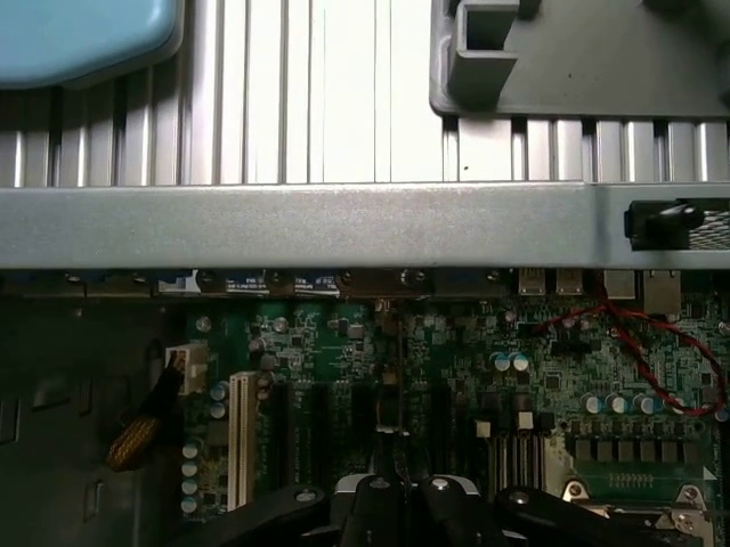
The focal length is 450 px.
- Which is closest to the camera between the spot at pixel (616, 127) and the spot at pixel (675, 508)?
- The spot at pixel (675, 508)
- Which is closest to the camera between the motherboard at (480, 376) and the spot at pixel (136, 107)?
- The motherboard at (480, 376)
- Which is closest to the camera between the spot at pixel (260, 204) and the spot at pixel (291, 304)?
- The spot at pixel (260, 204)
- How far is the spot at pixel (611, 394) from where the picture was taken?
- 0.226 m
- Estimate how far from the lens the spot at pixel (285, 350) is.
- 0.238 m
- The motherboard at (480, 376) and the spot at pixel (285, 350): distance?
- 0.103 m
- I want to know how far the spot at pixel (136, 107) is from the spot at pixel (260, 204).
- 0.233 m
